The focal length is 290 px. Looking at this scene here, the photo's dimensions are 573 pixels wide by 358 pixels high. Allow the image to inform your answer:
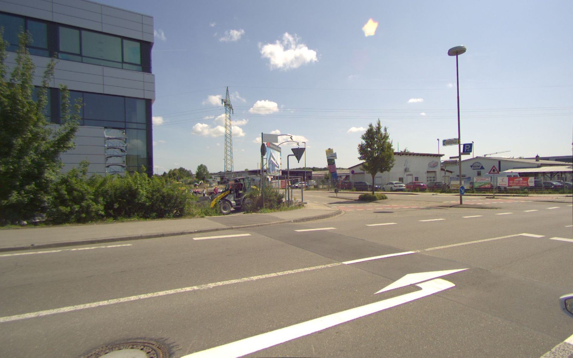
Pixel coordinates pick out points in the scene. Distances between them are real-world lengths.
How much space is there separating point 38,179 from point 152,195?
10.1ft

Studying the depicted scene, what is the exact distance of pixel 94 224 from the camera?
8304 millimetres

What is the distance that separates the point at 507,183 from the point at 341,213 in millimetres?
31244

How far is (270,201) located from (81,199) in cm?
824

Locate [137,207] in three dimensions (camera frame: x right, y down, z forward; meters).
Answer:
(-5.27, 0.88, 10.22)

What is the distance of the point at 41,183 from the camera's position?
847 centimetres

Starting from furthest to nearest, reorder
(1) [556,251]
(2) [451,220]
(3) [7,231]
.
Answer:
1. (2) [451,220]
2. (3) [7,231]
3. (1) [556,251]

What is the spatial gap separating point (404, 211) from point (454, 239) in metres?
7.42

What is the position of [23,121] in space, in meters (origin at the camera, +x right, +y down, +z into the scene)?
(-7.35, -1.58, 8.14)

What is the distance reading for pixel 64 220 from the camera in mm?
8719

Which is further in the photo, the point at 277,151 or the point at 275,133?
the point at 277,151

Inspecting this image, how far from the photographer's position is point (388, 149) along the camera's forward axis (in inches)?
1052

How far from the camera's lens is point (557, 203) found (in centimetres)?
1843

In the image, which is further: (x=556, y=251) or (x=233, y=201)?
(x=233, y=201)

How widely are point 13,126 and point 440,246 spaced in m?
11.5

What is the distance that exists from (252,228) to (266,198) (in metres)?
6.19

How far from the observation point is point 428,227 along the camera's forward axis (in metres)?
9.43

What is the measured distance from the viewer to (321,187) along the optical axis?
48193mm

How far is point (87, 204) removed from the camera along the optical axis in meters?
9.00

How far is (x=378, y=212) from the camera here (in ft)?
46.6

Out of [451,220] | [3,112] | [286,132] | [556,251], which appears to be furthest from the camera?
[286,132]

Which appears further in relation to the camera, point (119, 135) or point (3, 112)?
point (119, 135)

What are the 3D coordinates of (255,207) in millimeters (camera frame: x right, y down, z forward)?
(-1592, 1248, 14326)
